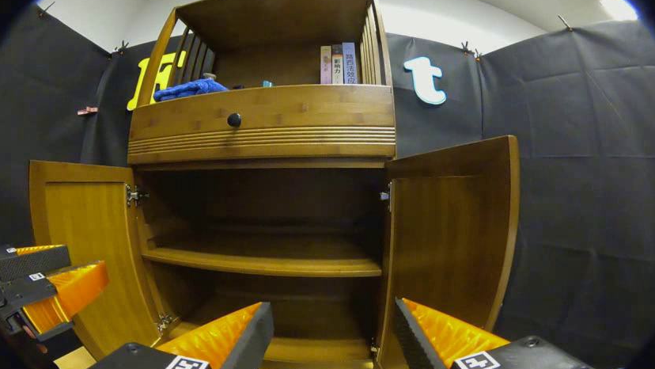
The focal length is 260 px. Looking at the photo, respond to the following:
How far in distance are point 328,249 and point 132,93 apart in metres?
1.108

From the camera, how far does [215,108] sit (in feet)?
1.397

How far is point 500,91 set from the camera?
945mm

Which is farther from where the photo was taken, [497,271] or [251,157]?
[251,157]

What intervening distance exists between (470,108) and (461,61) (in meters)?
0.321

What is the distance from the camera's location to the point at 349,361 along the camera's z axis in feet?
1.439

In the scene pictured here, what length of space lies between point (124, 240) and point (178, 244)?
0.573 feet

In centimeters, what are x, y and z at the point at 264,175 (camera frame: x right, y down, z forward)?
(-21.3, -3.5, 83.7)

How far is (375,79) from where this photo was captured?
0.550 m

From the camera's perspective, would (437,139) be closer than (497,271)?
No

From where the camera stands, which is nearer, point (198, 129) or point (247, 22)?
point (198, 129)

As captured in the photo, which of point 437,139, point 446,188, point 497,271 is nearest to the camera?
point 497,271

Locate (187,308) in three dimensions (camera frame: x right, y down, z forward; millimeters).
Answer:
(-410, 405, 572)

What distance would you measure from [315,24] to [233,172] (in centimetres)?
64.0

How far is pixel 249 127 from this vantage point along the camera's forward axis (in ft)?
1.394

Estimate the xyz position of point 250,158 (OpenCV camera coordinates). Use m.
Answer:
(-0.136, -0.052, 0.430)

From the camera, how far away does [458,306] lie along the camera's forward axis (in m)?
0.198

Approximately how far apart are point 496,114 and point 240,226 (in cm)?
124.4

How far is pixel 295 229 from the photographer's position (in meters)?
0.837

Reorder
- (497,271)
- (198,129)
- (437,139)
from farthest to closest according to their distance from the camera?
1. (437,139)
2. (198,129)
3. (497,271)

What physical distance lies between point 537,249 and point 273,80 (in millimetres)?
1248

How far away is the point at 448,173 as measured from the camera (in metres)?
0.238

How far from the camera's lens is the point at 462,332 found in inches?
3.32
